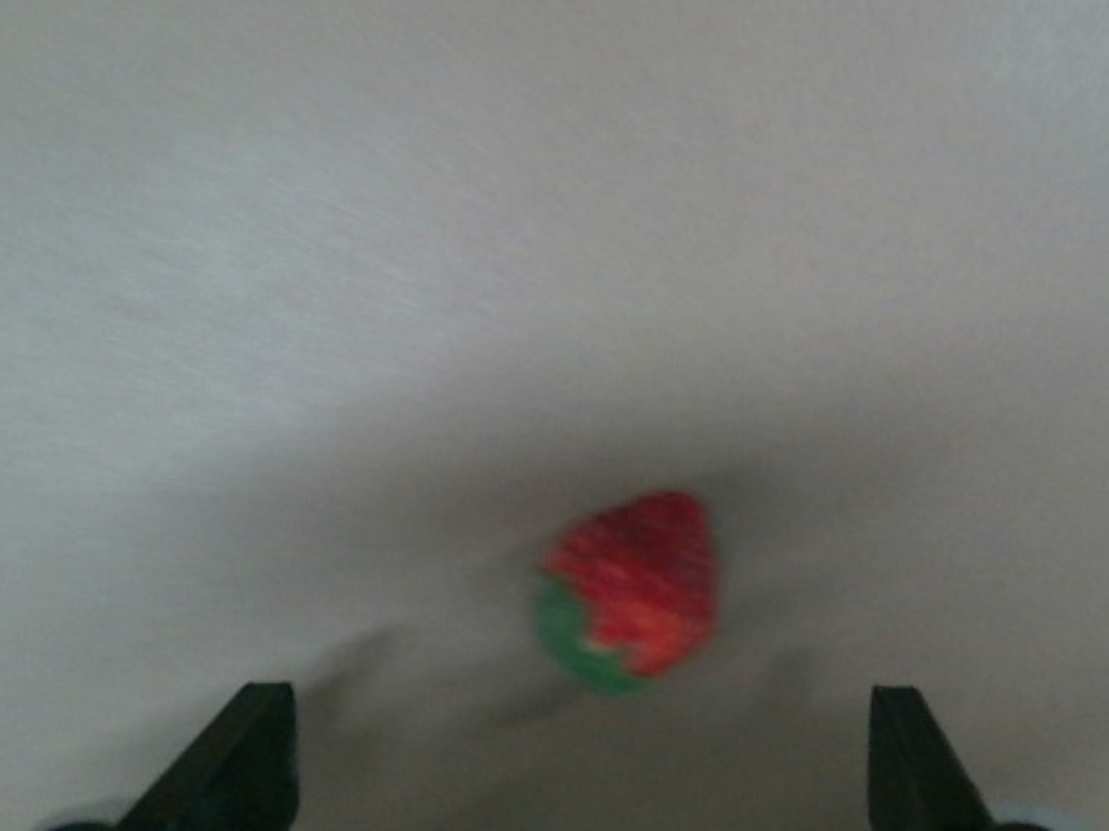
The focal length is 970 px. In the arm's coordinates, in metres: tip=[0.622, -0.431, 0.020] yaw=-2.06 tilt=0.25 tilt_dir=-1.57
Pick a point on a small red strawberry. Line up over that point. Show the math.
Small red strawberry: at (629, 579)
Going straight down, the gripper lands at: (575, 687)
Offset right in the image ≈ 0.009 m
Offset up in the image ≈ 0.019 m
Image right, in the arm's axes = (cos(yaw), sin(yaw)) = (cos(-2.06), sin(-2.06)) = (-0.470, -0.883)
Image up, in the arm's axes = (-sin(yaw), cos(yaw)) = (0.883, -0.470)
Move = offset right · image right + offset up · image up = 0.009 · (-0.470, -0.883) + 0.019 · (0.883, -0.470) = (0.013, -0.017) m
Goal = tip + move = (0.622, -0.431) + (0.013, -0.017) = (0.635, -0.448) m
Distance to move = √(0.013² + (-0.017)²) = 0.021 m
Already lined up (within 0.02 m)? 0.021 ≥ 0.02, so no
